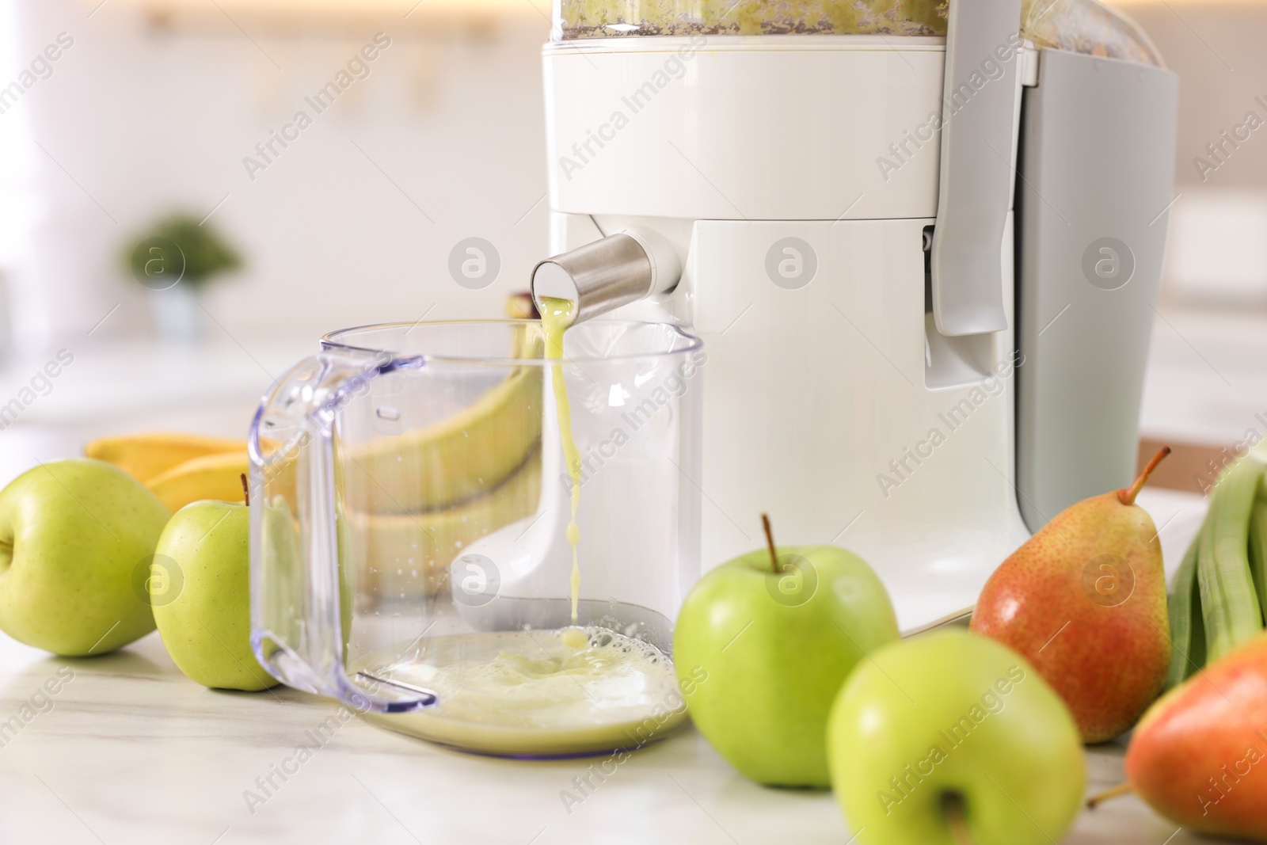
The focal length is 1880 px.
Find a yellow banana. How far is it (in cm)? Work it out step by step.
Location: (451, 447)
Opposite edges: (350, 500), (542, 397)
Size in the image = sqrt((542 - 350)^2 + (500 - 397)^2) = 218 px
Actual size: about 7.9 cm
Depth = focal length * actual size / size in the image = 1880 * 7.9 / 218 = 68.1 cm
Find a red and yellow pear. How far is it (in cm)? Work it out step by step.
Location: (1089, 610)
Opposite edges: (1083, 500), (1096, 741)
Size in the image = sqrt((1096 - 1083)^2 + (741 - 500)^2) = 241 px
Actual size: about 8.5 cm
Depth = focal length * actual size / size in the image = 1880 * 8.5 / 241 = 66.3 cm
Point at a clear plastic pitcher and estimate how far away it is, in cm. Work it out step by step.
Location: (481, 530)
Opposite edges: (253, 522), (698, 538)
Size in the image = sqrt((698 - 253)^2 + (538 - 522)^2) = 445 px
Actual size: about 16.1 cm
Depth = focal length * actual size / size in the image = 1880 * 16.1 / 445 = 68.0 cm
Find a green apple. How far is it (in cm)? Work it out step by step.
Location: (777, 655)
Opposite edges: (732, 764), (823, 546)
Size in the image = sqrt((823 - 732)^2 + (764 - 546)^2) = 236 px
Actual size: about 8.0 cm
Depth = focal length * actual size / size in the image = 1880 * 8.0 / 236 = 63.7 cm
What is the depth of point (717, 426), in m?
0.732
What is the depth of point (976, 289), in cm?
75.4
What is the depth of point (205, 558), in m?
0.722
